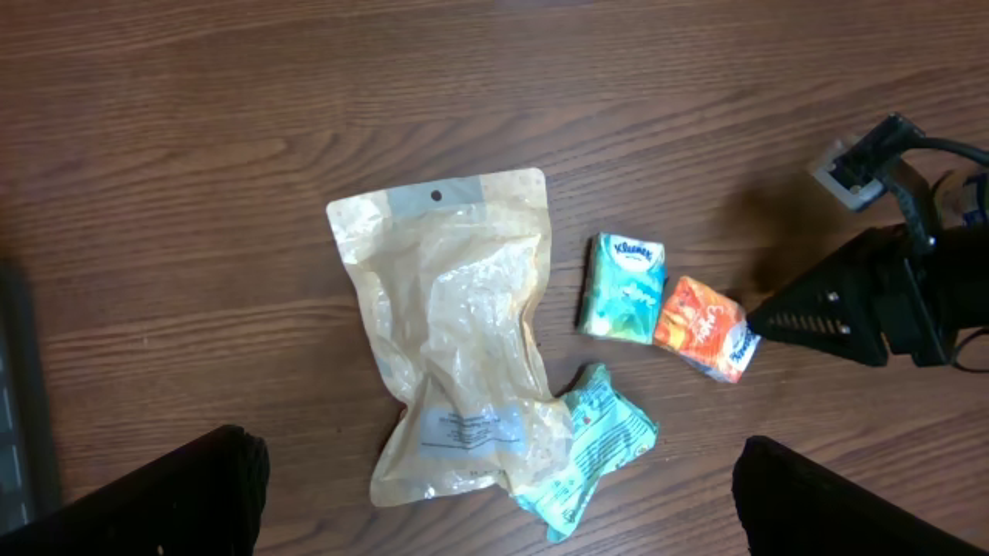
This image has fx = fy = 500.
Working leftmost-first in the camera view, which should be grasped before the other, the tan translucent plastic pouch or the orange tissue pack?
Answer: the tan translucent plastic pouch
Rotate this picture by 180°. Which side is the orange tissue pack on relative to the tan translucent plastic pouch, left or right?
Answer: left
